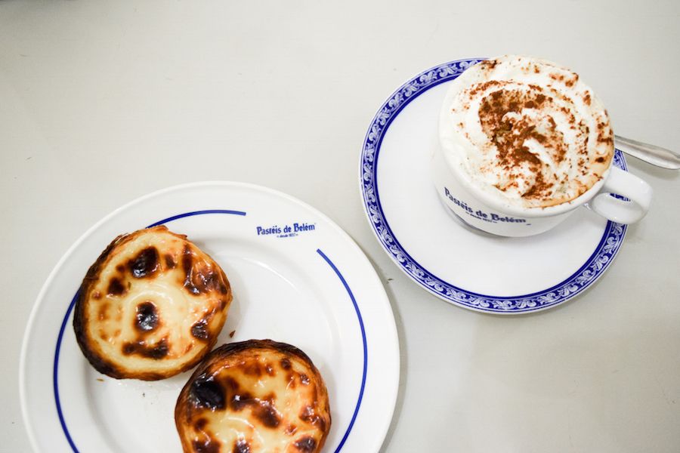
The distance between the lens and the caramelized tart top at pixel <150, 306> is 38 cm.
In this image, the depth of the hot chocolate is roughly 36 cm.
The blue rim plate at pixel <403, 246> appears at a camera distance of 40 cm.
